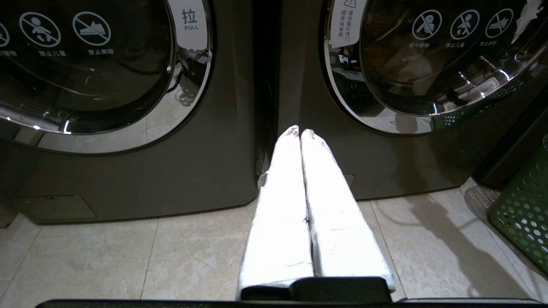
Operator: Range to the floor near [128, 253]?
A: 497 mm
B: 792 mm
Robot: B
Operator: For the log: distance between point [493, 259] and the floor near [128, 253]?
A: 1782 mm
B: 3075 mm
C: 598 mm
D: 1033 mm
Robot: D
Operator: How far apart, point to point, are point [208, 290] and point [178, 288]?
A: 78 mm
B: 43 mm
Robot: A
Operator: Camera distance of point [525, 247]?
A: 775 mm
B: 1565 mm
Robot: A
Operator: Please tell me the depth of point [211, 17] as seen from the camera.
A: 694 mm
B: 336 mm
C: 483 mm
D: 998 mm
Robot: C
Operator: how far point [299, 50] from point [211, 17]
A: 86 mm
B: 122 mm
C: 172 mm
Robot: C
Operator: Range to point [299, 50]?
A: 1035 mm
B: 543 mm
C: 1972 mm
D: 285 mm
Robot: B
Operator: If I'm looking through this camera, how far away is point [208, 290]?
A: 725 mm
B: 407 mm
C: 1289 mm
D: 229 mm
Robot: A
